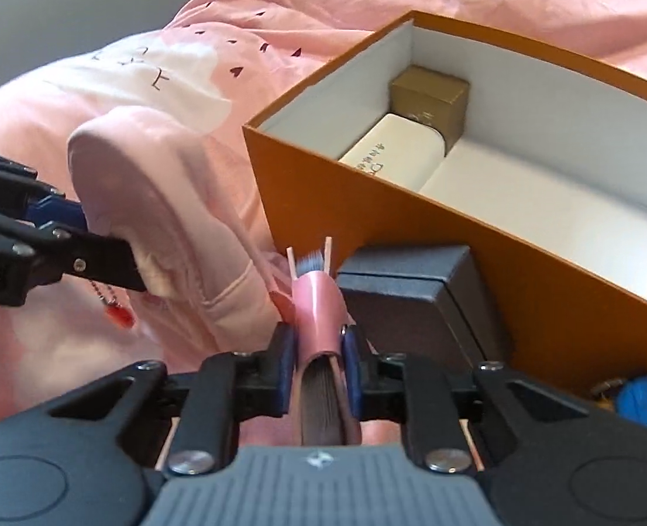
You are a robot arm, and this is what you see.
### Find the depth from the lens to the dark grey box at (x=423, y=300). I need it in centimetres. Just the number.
18.3

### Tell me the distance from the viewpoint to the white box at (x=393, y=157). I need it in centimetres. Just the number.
34.5

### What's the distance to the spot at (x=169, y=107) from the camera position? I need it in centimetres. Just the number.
33.0

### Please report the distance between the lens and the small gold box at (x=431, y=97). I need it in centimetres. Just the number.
34.7

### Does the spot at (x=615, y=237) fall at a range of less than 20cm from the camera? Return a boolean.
false

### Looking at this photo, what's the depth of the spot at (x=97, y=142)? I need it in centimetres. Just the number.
12.7

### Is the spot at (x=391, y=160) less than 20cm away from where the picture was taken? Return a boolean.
false

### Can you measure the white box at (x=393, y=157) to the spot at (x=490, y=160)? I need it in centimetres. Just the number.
10.1

